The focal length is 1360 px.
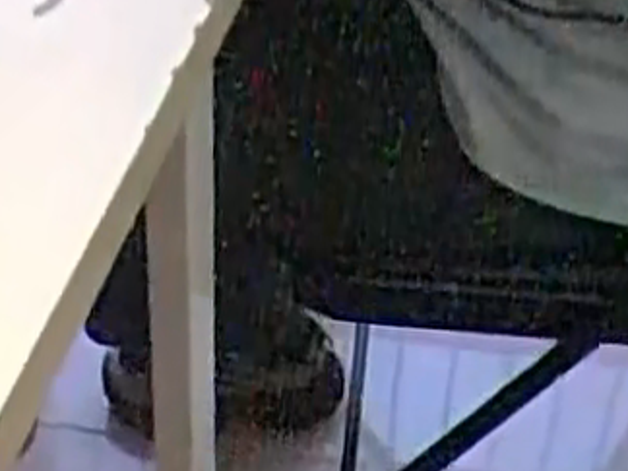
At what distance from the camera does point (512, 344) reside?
1033mm

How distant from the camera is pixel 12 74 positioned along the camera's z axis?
23.10 inches

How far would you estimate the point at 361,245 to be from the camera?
935 mm

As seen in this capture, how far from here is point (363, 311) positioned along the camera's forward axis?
3.312 feet

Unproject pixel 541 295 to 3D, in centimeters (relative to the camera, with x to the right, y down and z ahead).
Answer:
(16.4, 4.4, 97.2)

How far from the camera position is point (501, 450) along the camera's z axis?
139.6 centimetres

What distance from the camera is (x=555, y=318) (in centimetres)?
100.8

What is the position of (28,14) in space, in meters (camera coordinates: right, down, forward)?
(-0.125, -0.097, 0.609)

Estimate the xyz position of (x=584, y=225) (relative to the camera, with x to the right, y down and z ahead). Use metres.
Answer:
(0.180, -0.006, 0.897)

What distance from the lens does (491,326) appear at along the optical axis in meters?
1.017

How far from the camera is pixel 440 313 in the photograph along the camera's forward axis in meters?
1.012

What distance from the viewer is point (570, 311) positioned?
0.996 metres
